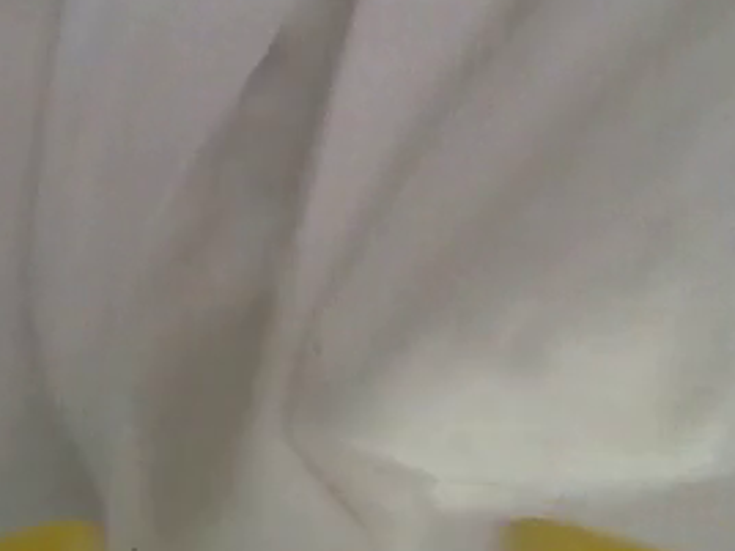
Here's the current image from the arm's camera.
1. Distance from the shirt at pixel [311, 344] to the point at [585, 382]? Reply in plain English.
That's roughly 0.046 metres.
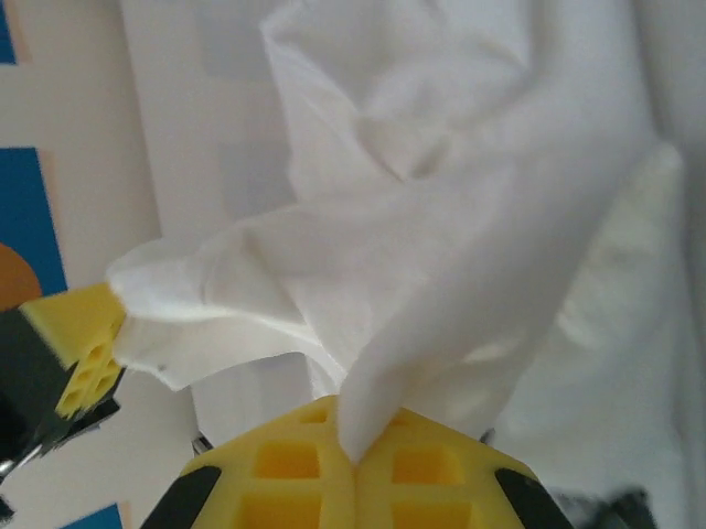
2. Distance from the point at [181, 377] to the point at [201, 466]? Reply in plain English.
That's roughly 0.160 metres.
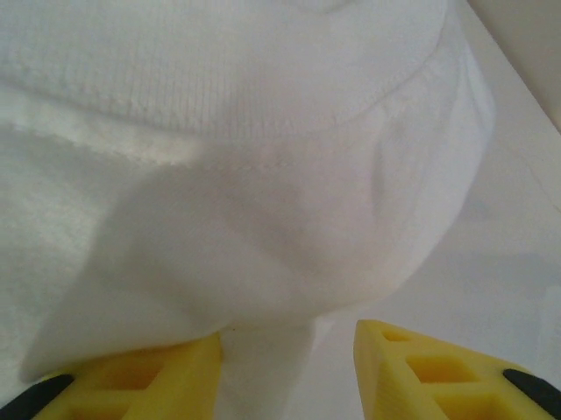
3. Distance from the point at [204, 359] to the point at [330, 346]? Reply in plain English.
That's roughly 0.070 metres.
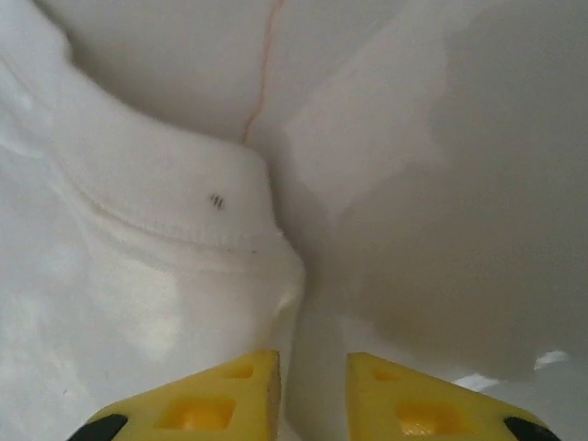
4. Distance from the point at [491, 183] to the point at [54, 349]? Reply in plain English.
That's roughly 0.163 metres.
